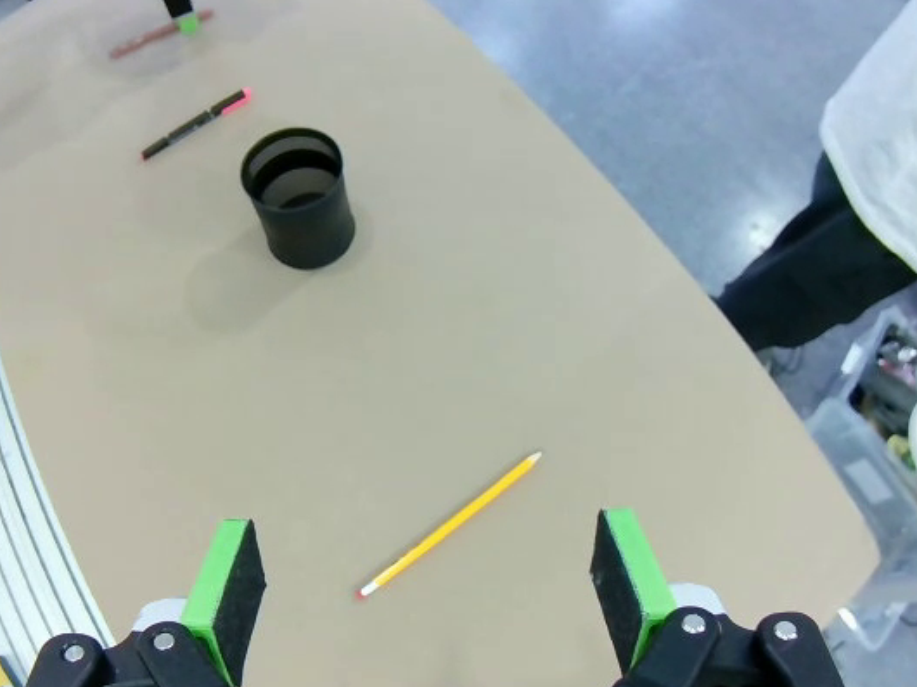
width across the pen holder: 6.9 cm
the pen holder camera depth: 52.7 cm
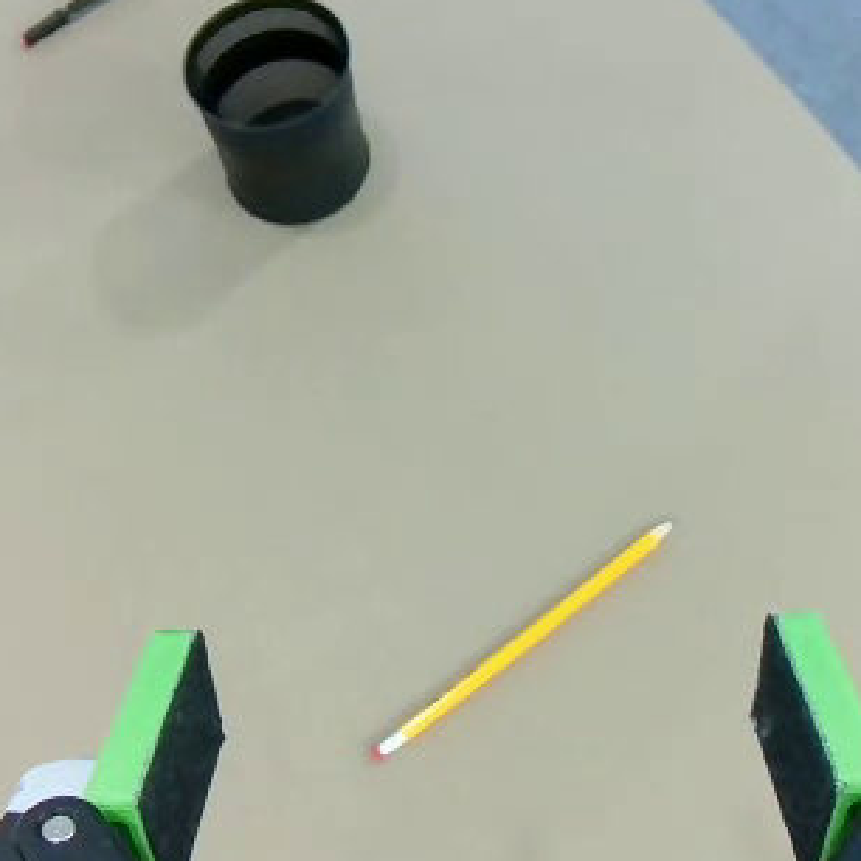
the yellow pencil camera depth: 48.5 cm
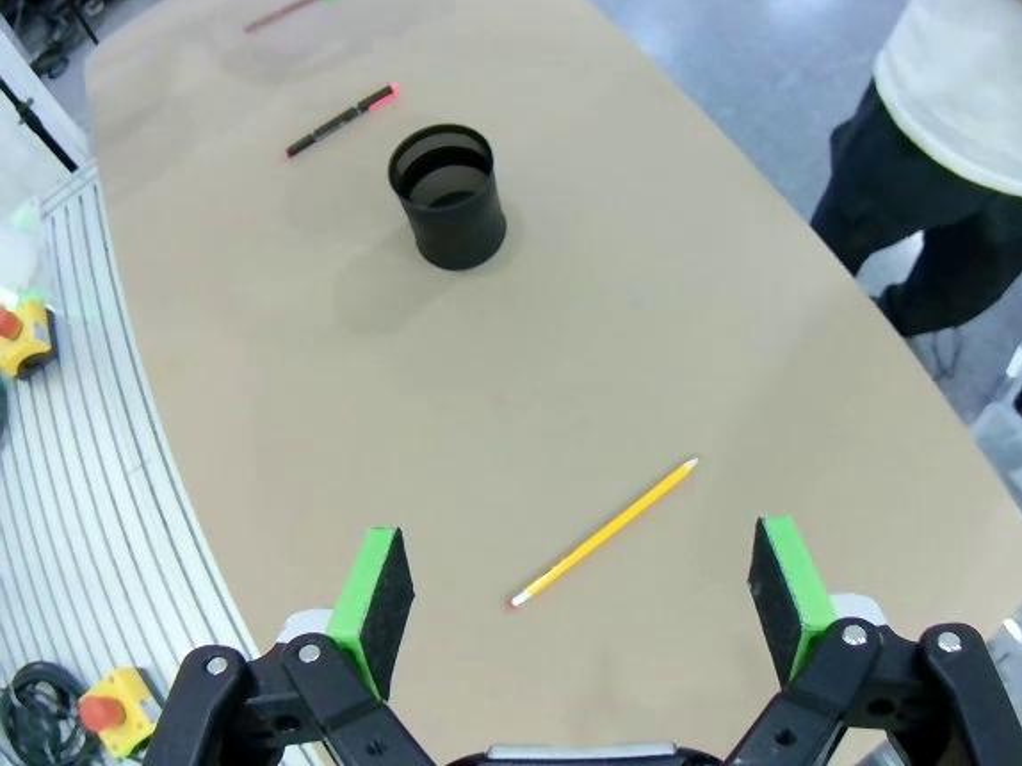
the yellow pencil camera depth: 48.5 cm
